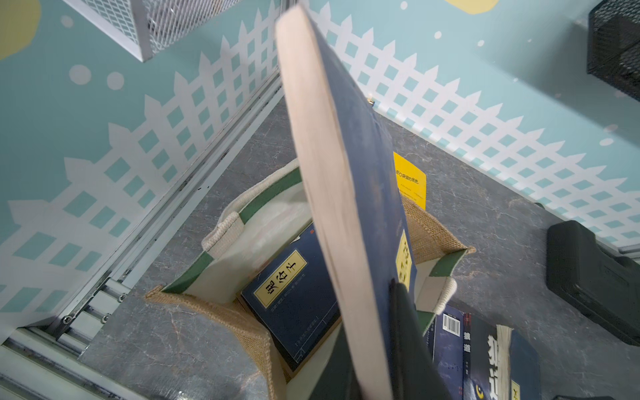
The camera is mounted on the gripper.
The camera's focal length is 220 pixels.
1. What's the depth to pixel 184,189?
41.3 centimetres
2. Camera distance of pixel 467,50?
46.5 centimetres
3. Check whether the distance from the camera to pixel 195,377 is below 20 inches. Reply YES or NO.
YES
